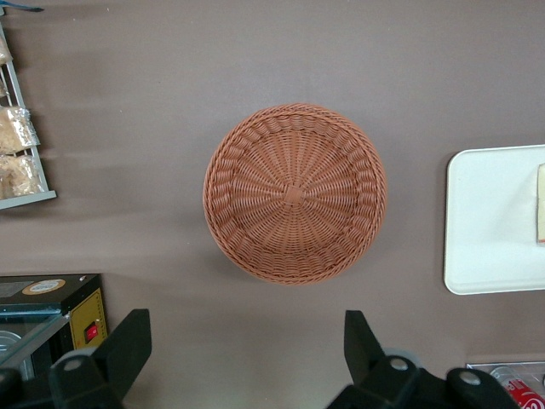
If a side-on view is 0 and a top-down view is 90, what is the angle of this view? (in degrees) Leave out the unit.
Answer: 80
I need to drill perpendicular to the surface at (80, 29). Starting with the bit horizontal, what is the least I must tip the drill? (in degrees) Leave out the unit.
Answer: 90
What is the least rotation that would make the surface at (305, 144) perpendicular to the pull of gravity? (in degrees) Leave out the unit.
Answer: 3
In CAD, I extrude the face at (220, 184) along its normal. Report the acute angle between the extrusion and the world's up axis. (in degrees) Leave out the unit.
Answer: 55
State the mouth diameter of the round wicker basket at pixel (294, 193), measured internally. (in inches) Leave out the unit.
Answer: 10.6
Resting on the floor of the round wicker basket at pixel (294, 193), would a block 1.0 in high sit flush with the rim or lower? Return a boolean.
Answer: true
